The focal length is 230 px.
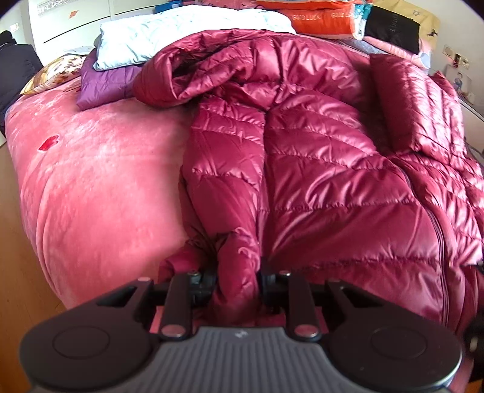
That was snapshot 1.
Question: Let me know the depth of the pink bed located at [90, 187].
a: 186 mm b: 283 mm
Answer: a

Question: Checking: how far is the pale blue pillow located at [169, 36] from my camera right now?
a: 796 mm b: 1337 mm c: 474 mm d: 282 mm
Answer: d

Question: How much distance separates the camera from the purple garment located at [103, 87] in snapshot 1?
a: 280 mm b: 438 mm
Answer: a

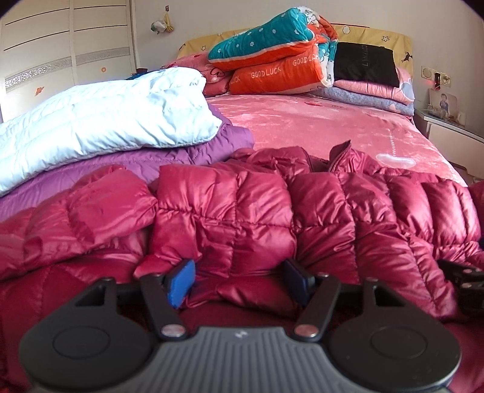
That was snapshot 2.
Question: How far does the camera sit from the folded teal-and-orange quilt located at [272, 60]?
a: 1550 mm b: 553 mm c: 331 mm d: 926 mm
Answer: d

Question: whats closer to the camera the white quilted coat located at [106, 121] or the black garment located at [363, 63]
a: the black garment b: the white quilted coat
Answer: b

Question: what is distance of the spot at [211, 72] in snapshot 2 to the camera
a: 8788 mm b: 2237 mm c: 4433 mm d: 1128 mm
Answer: d

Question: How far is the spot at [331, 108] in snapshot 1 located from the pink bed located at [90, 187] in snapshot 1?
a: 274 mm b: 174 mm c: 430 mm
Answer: a

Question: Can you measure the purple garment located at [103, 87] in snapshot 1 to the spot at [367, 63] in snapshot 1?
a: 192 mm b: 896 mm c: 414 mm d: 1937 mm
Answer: c

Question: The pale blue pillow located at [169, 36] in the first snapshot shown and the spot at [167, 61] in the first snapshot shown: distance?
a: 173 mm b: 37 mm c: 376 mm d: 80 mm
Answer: a

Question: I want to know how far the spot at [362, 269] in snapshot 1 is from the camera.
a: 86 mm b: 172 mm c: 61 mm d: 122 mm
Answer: d

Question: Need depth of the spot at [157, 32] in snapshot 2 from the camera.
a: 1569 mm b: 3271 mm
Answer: a

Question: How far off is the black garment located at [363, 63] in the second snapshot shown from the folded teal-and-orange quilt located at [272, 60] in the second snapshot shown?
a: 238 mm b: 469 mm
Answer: b

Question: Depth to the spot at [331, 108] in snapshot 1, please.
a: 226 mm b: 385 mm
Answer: a

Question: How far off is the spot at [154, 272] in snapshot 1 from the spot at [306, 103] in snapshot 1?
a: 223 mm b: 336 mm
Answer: a

